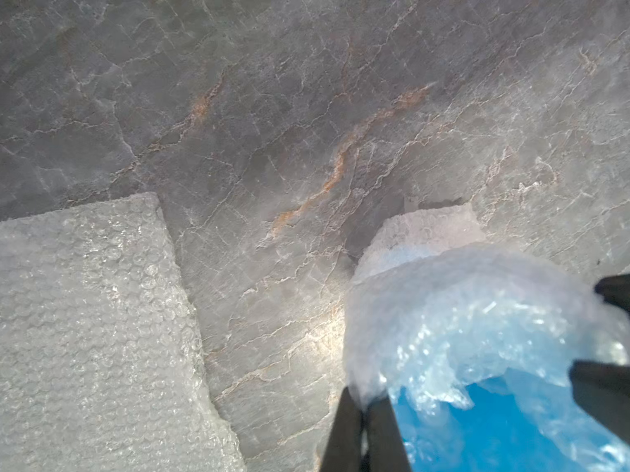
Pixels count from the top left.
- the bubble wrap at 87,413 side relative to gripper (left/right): Left.
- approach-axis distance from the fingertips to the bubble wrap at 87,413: 0.093 metres.
